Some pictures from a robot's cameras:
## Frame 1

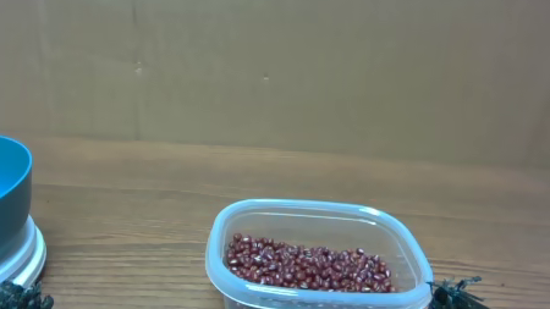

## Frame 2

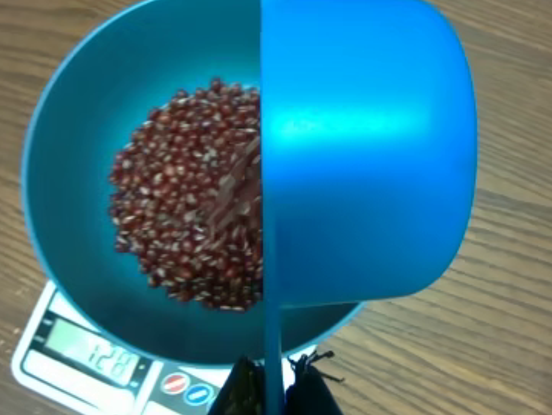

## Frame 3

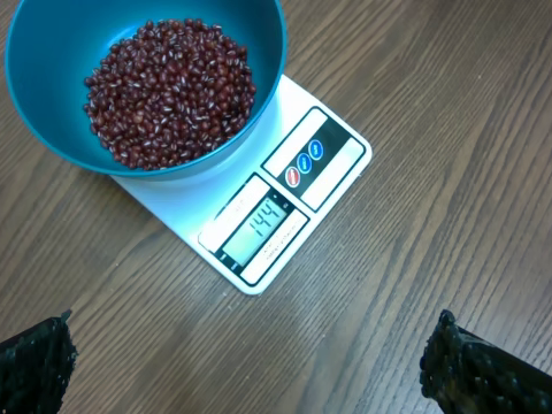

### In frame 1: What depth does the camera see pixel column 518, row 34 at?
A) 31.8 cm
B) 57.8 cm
B)

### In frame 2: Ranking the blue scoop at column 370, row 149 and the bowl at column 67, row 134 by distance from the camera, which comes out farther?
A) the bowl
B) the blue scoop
A)

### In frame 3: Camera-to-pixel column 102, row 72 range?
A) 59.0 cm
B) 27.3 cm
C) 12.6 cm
B)

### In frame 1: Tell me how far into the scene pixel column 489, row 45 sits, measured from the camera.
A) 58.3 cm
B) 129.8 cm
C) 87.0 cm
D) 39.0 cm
A)

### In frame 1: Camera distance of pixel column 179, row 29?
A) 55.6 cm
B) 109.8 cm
A)

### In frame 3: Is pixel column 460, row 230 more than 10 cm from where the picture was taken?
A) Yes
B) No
A)

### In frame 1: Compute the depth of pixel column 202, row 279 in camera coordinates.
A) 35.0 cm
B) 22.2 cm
A)

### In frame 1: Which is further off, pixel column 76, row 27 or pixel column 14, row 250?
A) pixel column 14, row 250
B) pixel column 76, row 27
B)

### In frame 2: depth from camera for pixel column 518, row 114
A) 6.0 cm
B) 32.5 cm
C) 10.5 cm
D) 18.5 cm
B)

